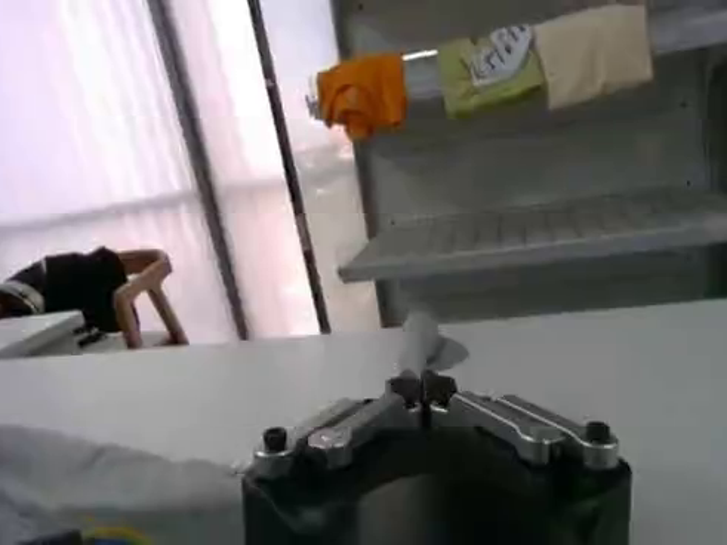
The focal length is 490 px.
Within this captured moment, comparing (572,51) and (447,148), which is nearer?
(572,51)

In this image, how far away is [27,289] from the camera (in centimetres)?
174.6

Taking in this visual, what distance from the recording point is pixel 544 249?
0.971m

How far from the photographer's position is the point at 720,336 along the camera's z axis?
1.225 feet

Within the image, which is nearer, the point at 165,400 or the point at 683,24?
the point at 165,400

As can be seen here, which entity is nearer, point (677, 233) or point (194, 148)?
point (677, 233)

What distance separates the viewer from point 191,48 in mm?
1774

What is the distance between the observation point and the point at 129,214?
2.066 m

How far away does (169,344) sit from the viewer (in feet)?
5.624

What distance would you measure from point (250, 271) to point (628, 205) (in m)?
1.356

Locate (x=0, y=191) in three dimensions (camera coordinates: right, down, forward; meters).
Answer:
(-1.537, -0.342, 2.229)

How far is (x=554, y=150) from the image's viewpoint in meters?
1.275

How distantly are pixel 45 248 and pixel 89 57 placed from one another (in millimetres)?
853

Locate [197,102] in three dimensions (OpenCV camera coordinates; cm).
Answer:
(-58.8, -60.6, 182.3)

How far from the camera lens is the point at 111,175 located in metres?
2.038

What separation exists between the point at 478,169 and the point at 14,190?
198.9cm

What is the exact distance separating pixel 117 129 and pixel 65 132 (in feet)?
0.799

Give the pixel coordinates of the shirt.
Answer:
(48, 471)
